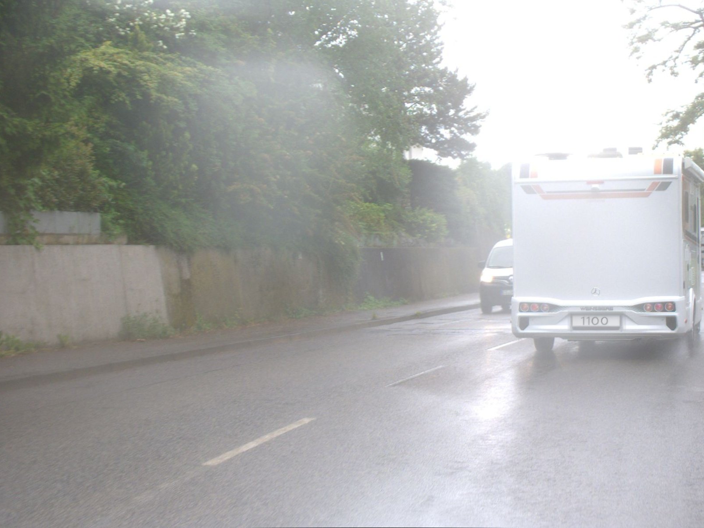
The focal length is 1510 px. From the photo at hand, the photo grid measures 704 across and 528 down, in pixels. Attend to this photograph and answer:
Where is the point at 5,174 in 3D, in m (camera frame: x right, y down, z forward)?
(-4.17, -1.06, 18.20)

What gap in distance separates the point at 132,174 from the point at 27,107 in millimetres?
7857

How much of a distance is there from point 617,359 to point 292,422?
7.04 m

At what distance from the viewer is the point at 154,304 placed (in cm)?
2460

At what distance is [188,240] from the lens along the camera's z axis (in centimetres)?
2620

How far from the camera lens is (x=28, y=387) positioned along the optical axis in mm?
16099

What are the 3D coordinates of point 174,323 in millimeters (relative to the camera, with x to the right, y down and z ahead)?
(-2893, 968, 24609)

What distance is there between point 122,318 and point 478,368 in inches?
285

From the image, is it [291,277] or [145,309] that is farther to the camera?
[291,277]

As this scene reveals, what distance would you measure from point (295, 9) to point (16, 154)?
1572cm

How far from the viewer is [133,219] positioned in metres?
24.7

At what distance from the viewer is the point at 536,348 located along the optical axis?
1916cm

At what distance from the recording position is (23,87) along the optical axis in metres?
17.4

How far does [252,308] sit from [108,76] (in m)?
5.45

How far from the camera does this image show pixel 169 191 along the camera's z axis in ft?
84.8

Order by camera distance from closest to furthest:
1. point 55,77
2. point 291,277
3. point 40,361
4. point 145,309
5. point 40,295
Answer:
1. point 55,77
2. point 40,361
3. point 40,295
4. point 145,309
5. point 291,277

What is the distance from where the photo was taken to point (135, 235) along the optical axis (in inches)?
989

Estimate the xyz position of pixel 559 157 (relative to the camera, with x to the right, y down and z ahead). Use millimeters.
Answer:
(2834, -1446, 20623)

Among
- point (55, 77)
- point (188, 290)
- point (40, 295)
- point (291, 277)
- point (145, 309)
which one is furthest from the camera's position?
point (291, 277)

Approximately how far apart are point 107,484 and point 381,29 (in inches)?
857

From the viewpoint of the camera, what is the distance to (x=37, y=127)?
16.9 metres

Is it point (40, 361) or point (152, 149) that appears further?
point (152, 149)

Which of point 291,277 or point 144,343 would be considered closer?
point 144,343
